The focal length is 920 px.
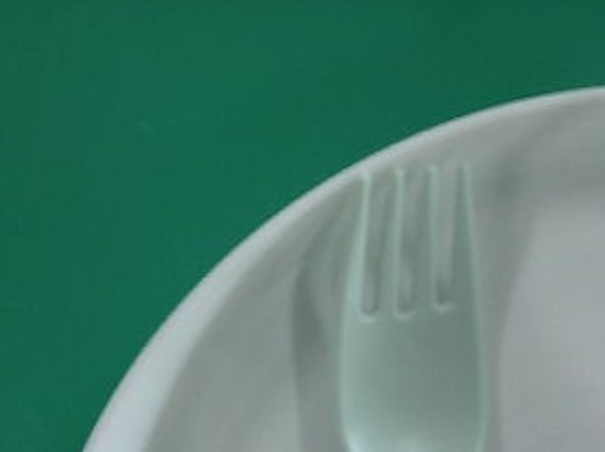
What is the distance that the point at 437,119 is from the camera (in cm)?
14.9

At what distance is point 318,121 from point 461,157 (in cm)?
2.8

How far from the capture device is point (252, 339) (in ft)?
0.468

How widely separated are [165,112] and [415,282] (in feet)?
0.162

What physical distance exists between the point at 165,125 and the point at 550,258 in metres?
0.066

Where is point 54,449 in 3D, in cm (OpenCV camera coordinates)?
(-4.1, 3.7, 16.1)

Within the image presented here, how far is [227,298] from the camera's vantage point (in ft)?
0.444

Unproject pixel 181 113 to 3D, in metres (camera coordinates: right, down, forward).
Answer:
(-0.020, -0.018, 0.153)

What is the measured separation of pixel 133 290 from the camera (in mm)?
157

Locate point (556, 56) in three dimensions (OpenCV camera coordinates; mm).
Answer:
(41, -28, 146)

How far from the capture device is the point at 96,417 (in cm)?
16.0

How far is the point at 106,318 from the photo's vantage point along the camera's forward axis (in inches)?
6.20

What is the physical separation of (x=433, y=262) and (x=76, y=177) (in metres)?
0.060

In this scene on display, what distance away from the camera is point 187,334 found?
137 millimetres

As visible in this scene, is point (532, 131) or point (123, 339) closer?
point (532, 131)

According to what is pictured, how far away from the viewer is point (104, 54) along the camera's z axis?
153 mm

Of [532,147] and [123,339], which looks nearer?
[532,147]

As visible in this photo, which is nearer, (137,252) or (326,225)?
(326,225)

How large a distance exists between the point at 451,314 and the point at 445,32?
0.149 ft

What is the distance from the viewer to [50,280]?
0.517 ft
